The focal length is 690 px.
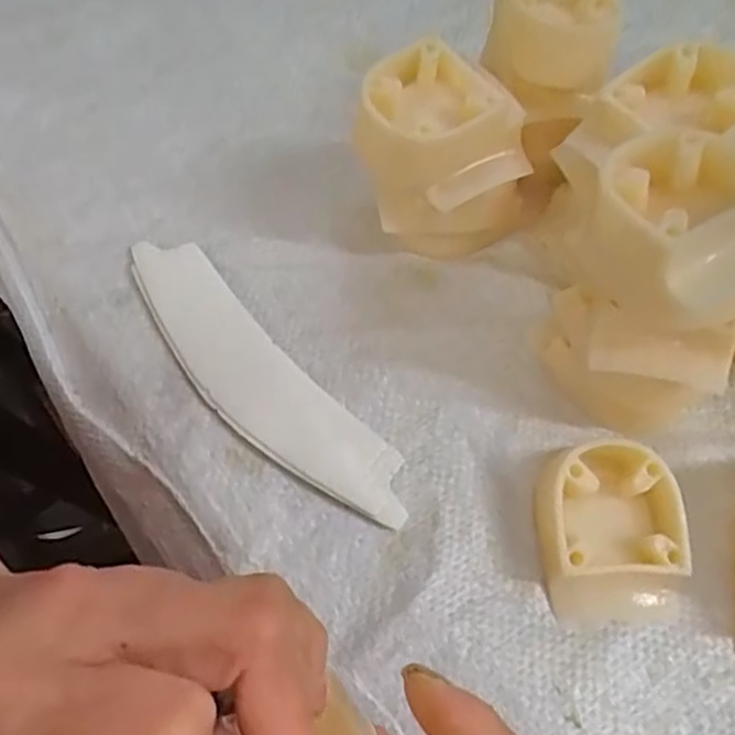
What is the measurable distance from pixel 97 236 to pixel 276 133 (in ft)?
0.35

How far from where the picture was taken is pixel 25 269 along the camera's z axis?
313 mm

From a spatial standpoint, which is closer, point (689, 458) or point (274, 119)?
point (689, 458)

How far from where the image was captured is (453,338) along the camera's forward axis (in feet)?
0.98

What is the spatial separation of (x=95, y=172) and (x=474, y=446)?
0.23m

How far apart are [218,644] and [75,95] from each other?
0.32 meters

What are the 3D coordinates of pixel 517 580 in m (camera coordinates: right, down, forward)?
(0.054, 0.077, 0.251)

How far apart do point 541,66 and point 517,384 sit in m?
0.13

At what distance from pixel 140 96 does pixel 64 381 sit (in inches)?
6.56

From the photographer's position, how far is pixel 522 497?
10.38 inches

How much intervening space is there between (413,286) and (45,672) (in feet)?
0.71

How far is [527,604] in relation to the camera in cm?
24.7

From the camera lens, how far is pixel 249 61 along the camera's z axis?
1.272ft

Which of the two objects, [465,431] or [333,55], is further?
[333,55]

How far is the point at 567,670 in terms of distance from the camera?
9.17 inches

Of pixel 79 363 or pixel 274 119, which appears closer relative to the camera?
pixel 79 363

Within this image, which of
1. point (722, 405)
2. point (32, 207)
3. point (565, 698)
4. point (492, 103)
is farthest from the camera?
point (32, 207)

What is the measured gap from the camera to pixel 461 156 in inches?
10.58

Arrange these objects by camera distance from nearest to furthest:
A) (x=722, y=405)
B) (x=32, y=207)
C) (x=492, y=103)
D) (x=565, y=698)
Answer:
(x=565, y=698) → (x=492, y=103) → (x=722, y=405) → (x=32, y=207)

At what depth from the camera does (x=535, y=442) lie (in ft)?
0.90

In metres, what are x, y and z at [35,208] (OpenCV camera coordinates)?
(-0.157, -0.075, 0.328)

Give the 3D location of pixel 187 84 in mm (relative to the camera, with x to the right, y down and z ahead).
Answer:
(-98, -155, 379)

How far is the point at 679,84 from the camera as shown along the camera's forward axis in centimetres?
26.6
